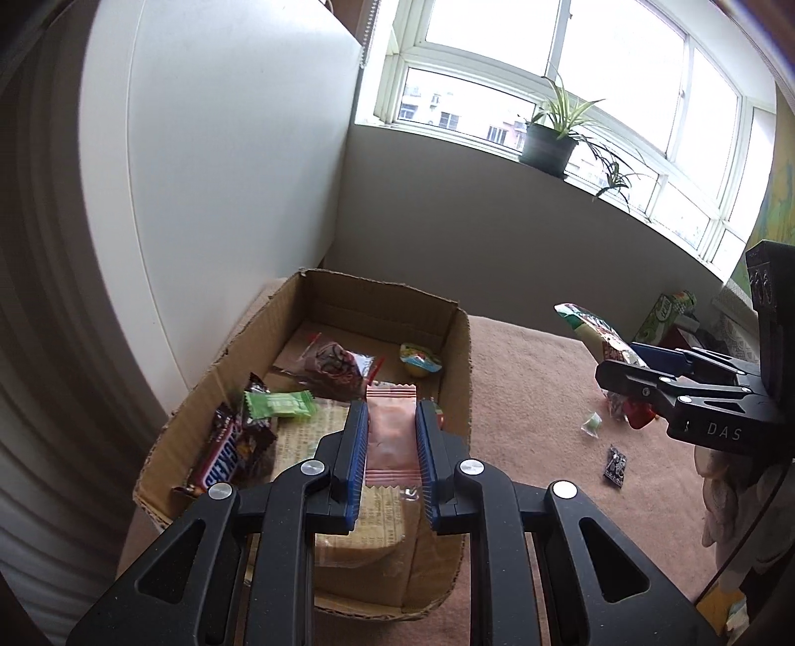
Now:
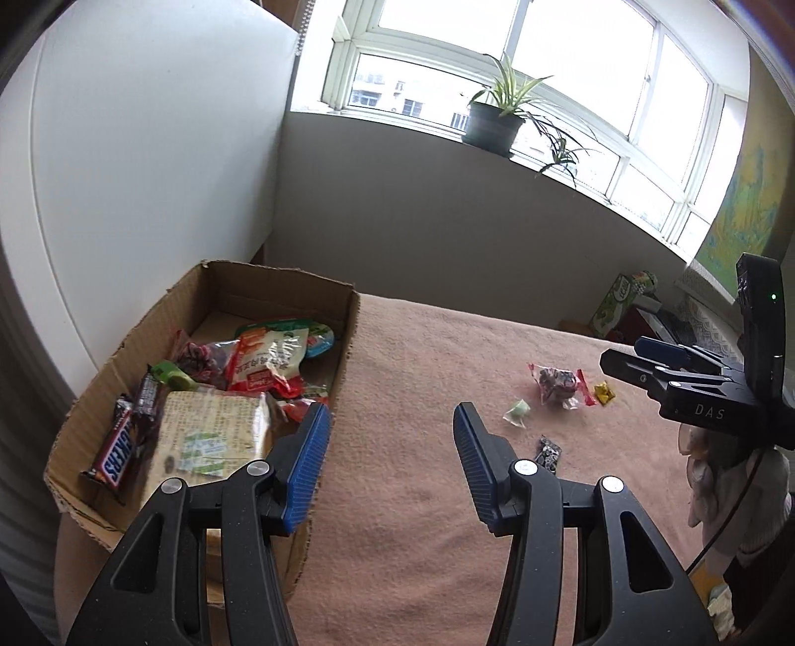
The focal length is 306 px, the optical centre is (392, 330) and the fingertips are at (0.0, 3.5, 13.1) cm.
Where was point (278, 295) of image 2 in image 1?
[379, 308]
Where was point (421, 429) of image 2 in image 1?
[516, 439]
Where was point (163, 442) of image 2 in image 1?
[283, 456]
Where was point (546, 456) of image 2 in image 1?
[616, 463]
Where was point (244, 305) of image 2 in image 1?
[339, 316]
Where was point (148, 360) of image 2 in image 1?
[251, 368]
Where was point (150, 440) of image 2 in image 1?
[266, 453]
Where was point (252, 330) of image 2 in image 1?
[351, 342]
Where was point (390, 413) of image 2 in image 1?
[489, 424]
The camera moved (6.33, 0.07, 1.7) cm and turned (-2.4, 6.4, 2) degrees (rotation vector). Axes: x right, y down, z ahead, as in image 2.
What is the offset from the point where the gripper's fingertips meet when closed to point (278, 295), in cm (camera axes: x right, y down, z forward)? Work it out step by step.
Match in image 1: (379, 308)
Lens distortion: too large to triangulate
Depth ≈ 28.1 cm
Right of the camera ≈ -11.0 cm
Down from the camera ≈ -3.4 cm
Offset = (right, down, depth) - fingertips = (-11.0, -3.4, 28.1) - (0.0, 3.5, 13.1) = (-11.0, -6.9, 15.0) cm
Between the fingers? no
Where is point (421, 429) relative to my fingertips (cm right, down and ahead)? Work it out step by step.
Match in image 1: (516, 439)
Lens distortion: too large to triangulate
Depth ≈ 24.9 cm
Right of the camera ≈ 2.5 cm
Down from the camera ≈ 8.4 cm
Offset = (right, down, depth) - fingertips = (2.5, 8.4, 24.9) - (0.0, 3.5, 13.1) = (2.5, 4.9, 11.8) cm
Between the fingers? no
